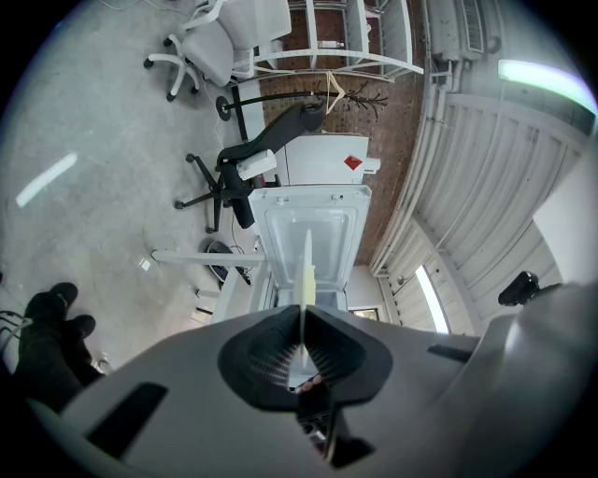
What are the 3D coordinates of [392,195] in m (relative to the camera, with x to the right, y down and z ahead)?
(1.574, -0.657, 2.108)

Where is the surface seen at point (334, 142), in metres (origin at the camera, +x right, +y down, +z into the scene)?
(0.334, -0.894, 1.209)

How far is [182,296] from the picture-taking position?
2.588 ft

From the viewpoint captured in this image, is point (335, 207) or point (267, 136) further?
point (267, 136)

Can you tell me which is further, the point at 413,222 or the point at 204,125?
the point at 413,222

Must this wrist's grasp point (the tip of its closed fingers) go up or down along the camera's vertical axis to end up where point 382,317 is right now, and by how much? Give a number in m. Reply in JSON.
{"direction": "down", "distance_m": 1.725}

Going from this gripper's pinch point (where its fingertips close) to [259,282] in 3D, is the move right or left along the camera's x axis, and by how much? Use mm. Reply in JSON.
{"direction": "left", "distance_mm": 134}

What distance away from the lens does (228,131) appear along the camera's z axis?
121.5cm

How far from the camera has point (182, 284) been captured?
802 mm

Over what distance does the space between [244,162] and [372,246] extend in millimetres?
2989

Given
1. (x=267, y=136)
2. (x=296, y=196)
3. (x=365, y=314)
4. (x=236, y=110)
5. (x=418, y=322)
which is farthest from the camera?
(x=365, y=314)

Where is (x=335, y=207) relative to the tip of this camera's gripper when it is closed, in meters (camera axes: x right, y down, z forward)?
(0.058, -0.103, 0.147)

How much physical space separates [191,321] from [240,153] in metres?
1.255

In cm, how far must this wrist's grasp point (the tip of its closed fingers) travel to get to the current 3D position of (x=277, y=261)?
26.7

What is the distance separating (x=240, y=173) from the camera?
2.630 ft

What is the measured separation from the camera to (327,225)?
0.939 ft

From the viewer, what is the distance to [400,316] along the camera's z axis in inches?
89.65

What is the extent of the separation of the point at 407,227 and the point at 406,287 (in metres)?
1.150

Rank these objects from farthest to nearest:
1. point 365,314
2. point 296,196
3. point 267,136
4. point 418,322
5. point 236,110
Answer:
point 365,314 → point 418,322 → point 236,110 → point 267,136 → point 296,196

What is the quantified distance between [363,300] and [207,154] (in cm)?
362.1

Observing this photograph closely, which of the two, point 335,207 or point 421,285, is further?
point 421,285

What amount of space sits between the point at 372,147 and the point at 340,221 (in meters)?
2.037

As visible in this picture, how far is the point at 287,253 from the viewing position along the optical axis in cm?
34.9

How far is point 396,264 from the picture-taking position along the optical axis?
263.1 centimetres

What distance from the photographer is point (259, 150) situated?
2.487 ft

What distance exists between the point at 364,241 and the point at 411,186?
1.448 metres

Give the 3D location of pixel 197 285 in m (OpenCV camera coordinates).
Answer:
(-0.823, 0.411, 0.942)
